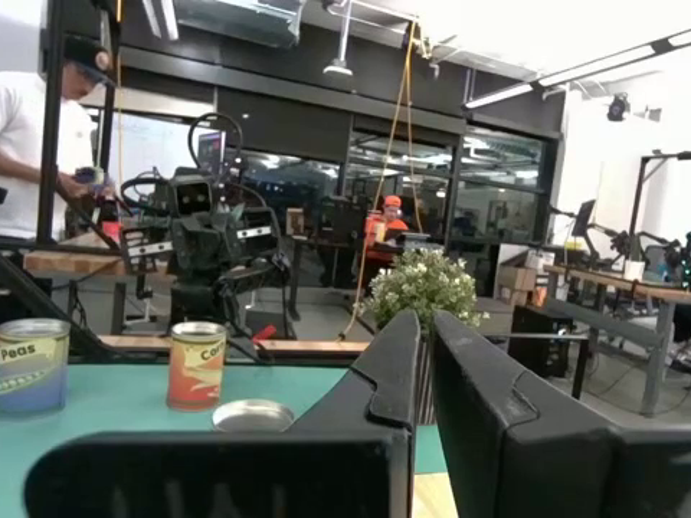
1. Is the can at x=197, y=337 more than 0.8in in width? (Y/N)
Y
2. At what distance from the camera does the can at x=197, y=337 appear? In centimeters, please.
around 48.2cm
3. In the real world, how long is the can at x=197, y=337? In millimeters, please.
around 89mm
